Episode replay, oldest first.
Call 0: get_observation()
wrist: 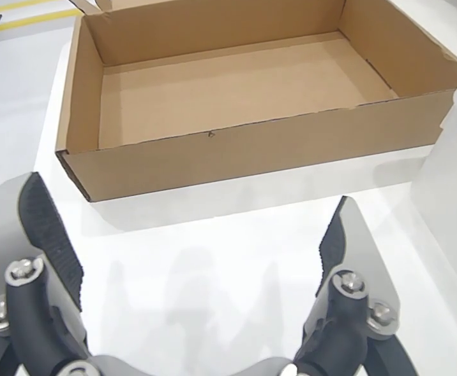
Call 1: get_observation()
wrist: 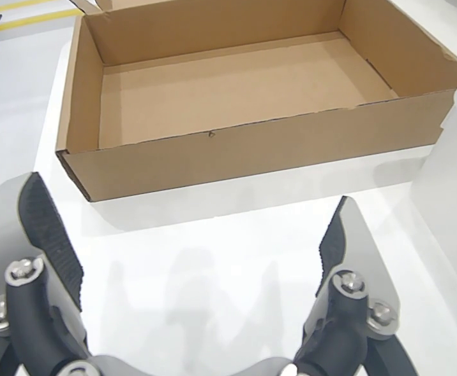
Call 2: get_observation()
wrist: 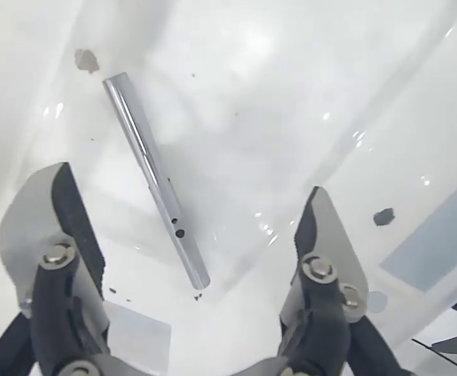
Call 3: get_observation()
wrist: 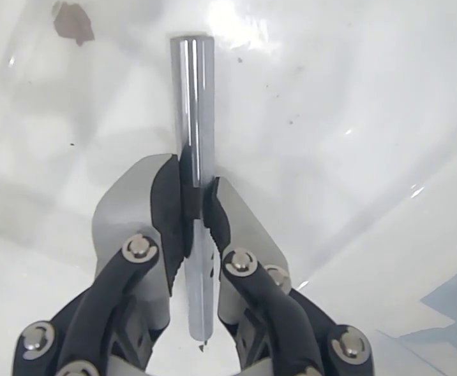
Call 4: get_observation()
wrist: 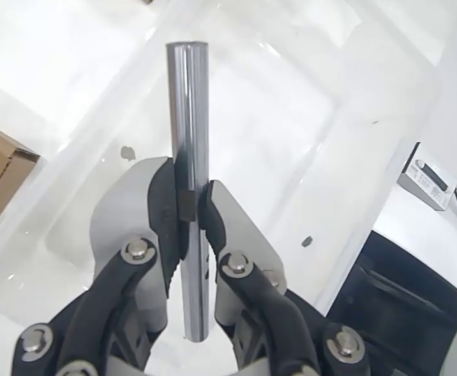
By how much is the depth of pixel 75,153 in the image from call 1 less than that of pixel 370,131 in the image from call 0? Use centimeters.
6.5 cm.
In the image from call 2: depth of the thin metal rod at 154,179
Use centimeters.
18.3 cm.
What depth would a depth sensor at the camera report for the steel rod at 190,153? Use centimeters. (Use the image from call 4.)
11.7 cm.
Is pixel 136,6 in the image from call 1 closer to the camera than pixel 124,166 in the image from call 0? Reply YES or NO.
NO.
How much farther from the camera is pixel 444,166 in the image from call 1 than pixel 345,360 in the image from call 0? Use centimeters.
14.6 cm.
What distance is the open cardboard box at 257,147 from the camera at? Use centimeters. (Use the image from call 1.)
23.6 cm.
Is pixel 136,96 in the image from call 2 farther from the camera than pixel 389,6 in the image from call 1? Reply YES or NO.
NO.
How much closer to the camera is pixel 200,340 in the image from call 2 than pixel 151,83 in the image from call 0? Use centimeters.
8.6 cm.
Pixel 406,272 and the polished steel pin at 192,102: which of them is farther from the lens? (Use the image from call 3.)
Pixel 406,272.
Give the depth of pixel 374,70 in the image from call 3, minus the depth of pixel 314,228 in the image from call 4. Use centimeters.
-20.6 cm.
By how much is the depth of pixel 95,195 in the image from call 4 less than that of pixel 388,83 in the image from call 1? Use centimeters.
10.6 cm.
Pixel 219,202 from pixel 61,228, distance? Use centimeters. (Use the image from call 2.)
11.8 cm.
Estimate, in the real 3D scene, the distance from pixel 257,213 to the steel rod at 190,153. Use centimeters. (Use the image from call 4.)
19.7 cm.
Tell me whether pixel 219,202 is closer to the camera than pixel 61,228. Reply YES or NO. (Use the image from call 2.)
NO.
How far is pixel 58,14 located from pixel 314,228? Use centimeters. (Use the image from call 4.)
30.8 cm.
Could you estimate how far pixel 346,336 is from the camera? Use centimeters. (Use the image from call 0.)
8.0 cm.
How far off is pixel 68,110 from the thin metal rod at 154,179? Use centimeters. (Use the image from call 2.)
6.4 cm.
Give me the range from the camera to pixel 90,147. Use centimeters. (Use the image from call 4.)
24.1 cm.
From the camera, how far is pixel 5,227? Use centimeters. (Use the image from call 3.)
12.3 cm.
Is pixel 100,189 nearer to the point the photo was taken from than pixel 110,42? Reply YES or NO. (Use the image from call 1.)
YES.
